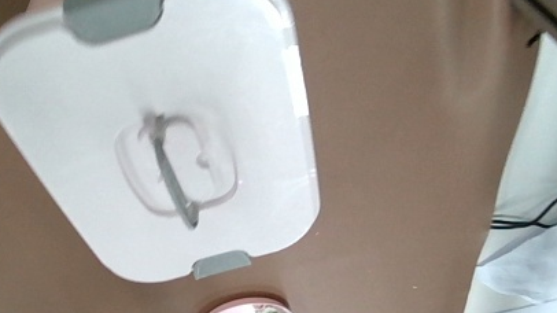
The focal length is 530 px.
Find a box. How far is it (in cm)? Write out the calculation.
Pixel: (152, 102)
Edges: (25, 157), (301, 69)
Size in the image = √((301 − 25)² + (157 − 69)²) = 290 px
Actual size ≈ 23.8 cm
Depth = focal length × actual size ÷ size in the image = 530 × 23.8 ÷ 290 = 43.5 cm
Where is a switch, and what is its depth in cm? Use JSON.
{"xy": [172, 173], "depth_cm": 47.8}
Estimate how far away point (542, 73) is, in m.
0.667
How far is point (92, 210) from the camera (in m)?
0.505
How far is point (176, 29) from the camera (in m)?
0.375
